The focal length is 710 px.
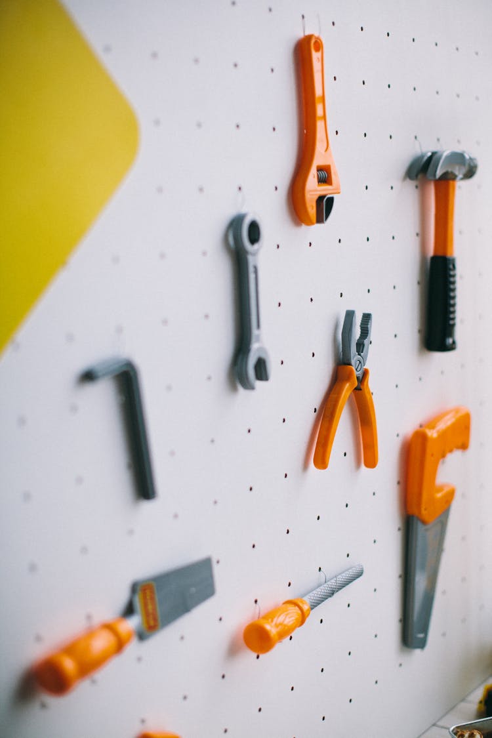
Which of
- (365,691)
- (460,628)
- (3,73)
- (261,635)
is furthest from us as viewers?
(460,628)

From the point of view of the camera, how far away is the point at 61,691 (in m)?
0.53

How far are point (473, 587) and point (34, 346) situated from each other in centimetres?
92

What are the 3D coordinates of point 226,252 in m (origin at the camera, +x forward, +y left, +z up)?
(0.67, 0.02, 0.11)

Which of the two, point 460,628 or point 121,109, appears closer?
point 121,109

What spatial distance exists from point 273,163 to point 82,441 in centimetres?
34

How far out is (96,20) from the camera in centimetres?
54

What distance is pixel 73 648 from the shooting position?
21.5 inches

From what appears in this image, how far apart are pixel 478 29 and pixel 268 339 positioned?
630mm

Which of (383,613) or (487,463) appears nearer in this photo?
(383,613)

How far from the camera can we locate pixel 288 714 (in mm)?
808

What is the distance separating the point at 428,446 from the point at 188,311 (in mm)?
459

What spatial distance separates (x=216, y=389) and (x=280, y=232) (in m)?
0.18

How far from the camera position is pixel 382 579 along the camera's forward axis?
952 millimetres

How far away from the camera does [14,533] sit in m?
0.53

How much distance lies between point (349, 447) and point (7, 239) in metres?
0.50

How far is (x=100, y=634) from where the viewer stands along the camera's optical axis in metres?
0.56

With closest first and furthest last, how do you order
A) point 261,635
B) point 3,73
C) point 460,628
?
point 3,73 < point 261,635 < point 460,628

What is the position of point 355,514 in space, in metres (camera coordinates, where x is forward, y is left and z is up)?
(0.88, -0.14, -0.18)

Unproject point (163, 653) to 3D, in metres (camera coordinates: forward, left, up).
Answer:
(0.65, 0.08, -0.26)

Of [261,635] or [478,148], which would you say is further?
[478,148]

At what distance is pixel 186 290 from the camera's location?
64 cm

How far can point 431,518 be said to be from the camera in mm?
997
